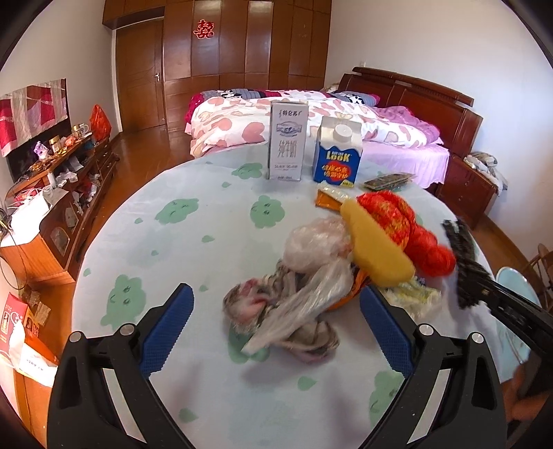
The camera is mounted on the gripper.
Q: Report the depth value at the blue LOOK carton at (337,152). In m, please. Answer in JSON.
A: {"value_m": 0.315}
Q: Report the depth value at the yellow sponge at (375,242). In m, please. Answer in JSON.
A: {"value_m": 0.144}
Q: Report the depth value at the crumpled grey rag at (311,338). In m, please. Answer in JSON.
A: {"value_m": 0.137}
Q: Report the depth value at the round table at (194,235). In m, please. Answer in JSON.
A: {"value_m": 0.233}
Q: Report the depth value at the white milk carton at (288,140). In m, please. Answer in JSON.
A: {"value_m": 0.304}
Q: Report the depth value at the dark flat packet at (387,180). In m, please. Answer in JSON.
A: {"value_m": 0.344}
